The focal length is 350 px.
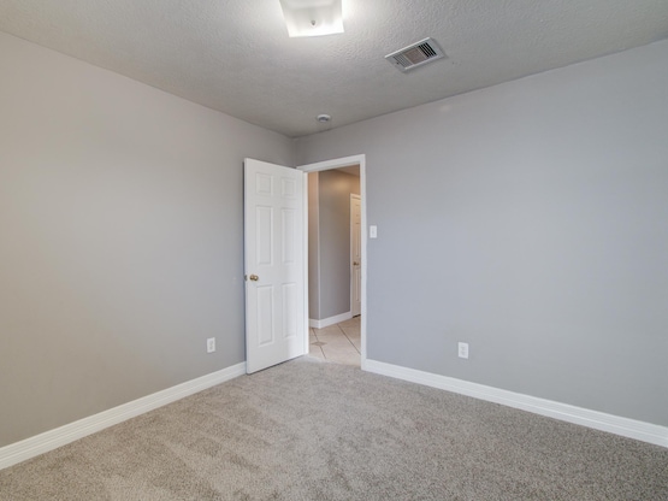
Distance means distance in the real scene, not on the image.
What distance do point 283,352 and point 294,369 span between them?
0.87 ft

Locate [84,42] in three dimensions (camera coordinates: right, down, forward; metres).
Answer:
(-1.48, -1.23, 2.03)

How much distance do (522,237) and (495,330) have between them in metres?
0.74

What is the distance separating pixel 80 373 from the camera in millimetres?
2232

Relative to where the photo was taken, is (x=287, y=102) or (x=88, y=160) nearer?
(x=88, y=160)

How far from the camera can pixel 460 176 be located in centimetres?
286

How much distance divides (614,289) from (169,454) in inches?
116

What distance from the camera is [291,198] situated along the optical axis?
3.73 m

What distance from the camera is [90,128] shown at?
229 cm

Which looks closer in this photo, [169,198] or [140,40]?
[140,40]

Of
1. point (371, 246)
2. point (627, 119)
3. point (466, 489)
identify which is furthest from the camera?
point (371, 246)

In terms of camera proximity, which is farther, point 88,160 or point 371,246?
point 371,246

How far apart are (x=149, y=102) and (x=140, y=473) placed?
247cm

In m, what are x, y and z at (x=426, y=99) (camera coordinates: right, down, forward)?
(0.77, -1.26, 2.90)

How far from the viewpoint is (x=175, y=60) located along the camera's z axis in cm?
224

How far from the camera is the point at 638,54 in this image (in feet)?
7.09

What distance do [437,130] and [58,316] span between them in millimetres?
3086

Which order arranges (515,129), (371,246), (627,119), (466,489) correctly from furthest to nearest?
(371,246) → (515,129) → (627,119) → (466,489)

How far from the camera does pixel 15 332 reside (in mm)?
1972

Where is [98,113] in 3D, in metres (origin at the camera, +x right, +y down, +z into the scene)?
(-1.60, -0.93, 2.32)

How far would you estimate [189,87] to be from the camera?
2.61m

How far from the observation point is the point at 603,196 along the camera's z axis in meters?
2.29

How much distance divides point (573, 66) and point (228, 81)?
239 centimetres
